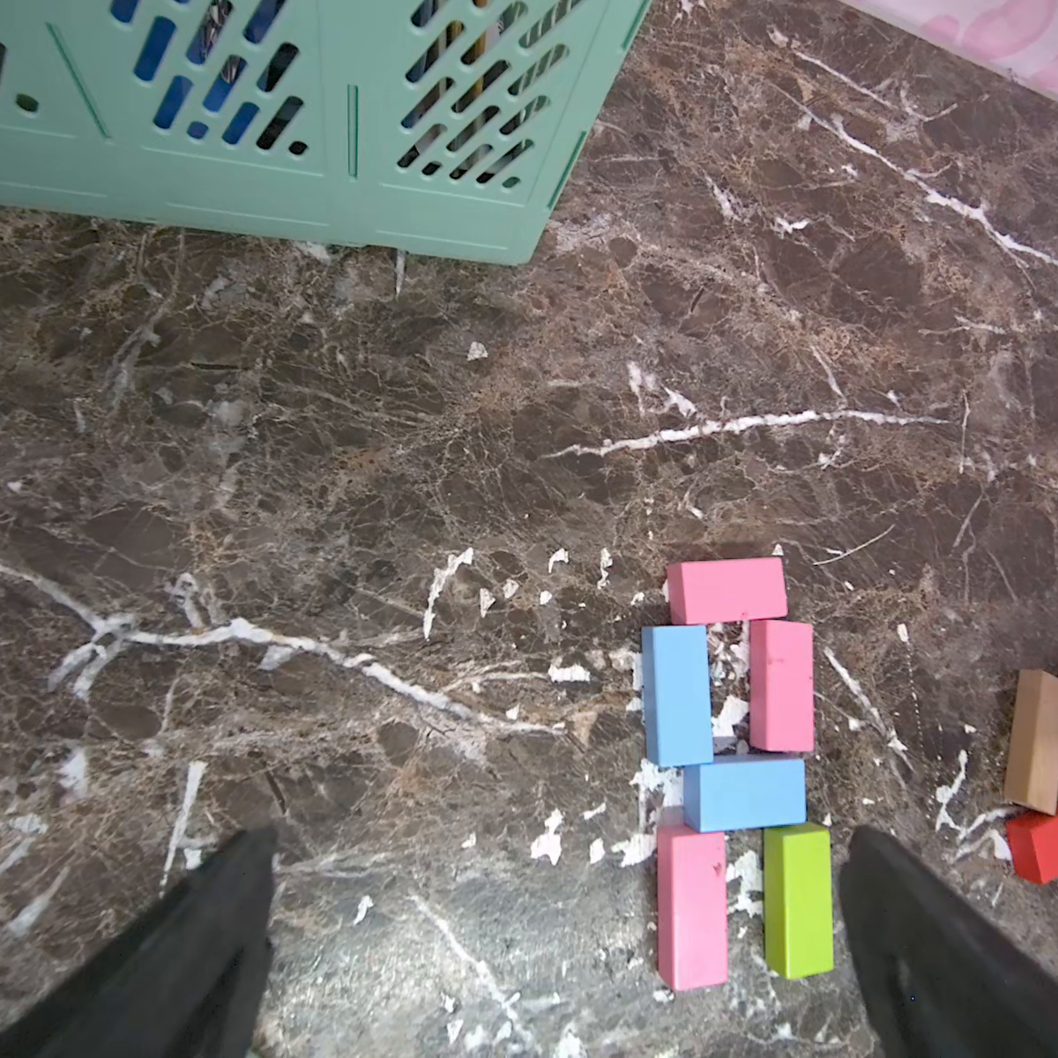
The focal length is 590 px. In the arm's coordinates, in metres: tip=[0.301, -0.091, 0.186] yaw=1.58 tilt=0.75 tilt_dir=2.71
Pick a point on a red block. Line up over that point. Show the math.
Red block: pixel (1054, 838)
Spot straight below the gripper: (414, 733)
Error right in the picture ~ 0.364 m
Error up in the picture ~ -0.070 m
Picture right, in the arm's axes = (cos(yaw), sin(yaw)) = (cos(1.58), sin(1.58)) = (-0.009, 1.000)
Picture up, in the arm's axes = (-sin(yaw), cos(yaw)) = (-1.000, -0.009)
Move = error right * picture right + error up * picture up = 0.364 * (-0.009, 1.000) + (-0.070) * (-1.000, -0.009) = (0.067, 0.365) m
New position = tip + move = (0.301, -0.091) + (0.067, 0.365) = (0.368, 0.274) m
Length of the move = sqrt(0.067**2 + 0.365**2) = 0.371 m
Lined up before the move (within 0.02 m)? 0.371 >= 0.02, so no
